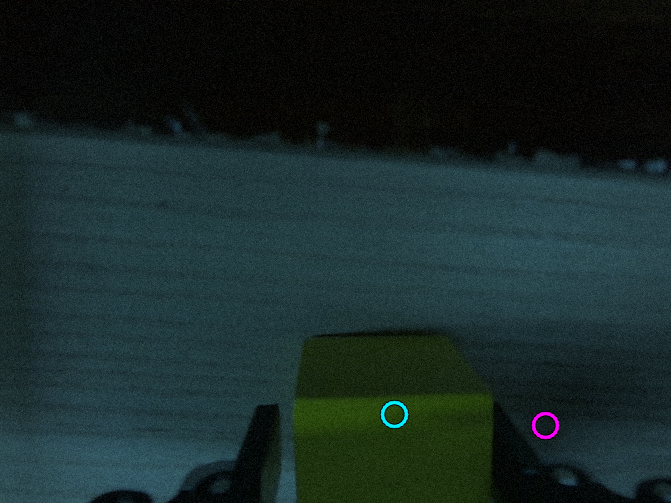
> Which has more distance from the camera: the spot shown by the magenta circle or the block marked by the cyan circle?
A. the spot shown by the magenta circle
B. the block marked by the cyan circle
A
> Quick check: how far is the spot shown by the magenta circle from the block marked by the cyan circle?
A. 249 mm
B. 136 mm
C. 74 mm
C
